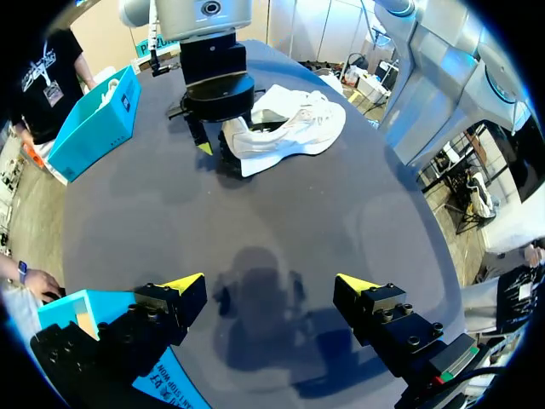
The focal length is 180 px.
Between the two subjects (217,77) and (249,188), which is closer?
(217,77)

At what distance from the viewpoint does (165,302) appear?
0.203 feet

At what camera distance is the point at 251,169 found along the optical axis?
1.028 ft

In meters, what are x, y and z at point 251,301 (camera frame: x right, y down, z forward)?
(-0.029, 0.140, 0.246)

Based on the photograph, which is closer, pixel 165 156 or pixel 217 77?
pixel 217 77

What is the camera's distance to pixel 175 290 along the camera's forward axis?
0.07m

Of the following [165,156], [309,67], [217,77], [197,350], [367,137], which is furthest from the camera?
[309,67]

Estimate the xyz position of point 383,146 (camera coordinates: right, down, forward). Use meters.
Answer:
(0.297, -0.163, 0.389)

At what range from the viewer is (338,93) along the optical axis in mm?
472

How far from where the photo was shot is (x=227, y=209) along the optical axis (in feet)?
0.99

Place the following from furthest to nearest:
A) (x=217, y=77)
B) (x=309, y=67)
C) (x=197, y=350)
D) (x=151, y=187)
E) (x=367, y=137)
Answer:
(x=309, y=67), (x=367, y=137), (x=151, y=187), (x=197, y=350), (x=217, y=77)

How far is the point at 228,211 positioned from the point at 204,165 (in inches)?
4.43

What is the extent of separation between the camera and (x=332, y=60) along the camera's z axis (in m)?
1.95

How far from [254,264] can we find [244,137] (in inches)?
7.60

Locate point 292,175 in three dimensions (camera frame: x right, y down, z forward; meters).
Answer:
(0.040, -0.063, 0.334)

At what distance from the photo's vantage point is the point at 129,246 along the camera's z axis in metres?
0.26

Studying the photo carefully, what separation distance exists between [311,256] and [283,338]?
14.1 cm

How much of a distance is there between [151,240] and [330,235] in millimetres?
318

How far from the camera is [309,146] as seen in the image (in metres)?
0.34

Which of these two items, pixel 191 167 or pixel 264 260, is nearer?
pixel 264 260

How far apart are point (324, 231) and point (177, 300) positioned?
0.860 feet

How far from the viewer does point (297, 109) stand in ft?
0.91

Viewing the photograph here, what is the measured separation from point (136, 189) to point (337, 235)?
41.0 centimetres
